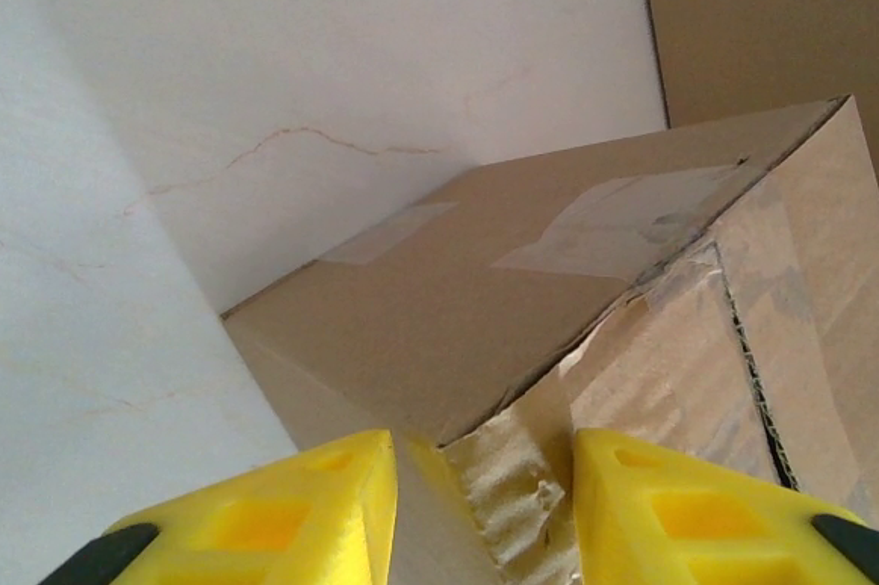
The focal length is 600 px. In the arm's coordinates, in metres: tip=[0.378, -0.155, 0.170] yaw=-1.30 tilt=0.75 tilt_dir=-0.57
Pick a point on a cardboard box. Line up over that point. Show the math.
Cardboard box: at (687, 289)
Going straight down, the gripper lands at: (481, 460)
Error right in the image ≈ 0.032 m
Error up in the image ≈ 0.025 m
Image right, in the arm's axes = (cos(yaw), sin(yaw)) = (cos(-1.30), sin(-1.30)) = (0.267, -0.964)
Image up, in the arm's axes = (-sin(yaw), cos(yaw)) = (0.964, 0.267)
Move = error right * image right + error up * image up = 0.032 * (0.267, -0.964) + 0.025 * (0.964, 0.267) = (0.033, -0.024) m
Goal = tip + move = (0.378, -0.155) + (0.033, -0.024) = (0.411, -0.179) m
Distance to move = sqrt(0.033^2 + (-0.024)^2) = 0.041 m
Lined up before the move (within 0.02 m)? 0.041 >= 0.02, so no
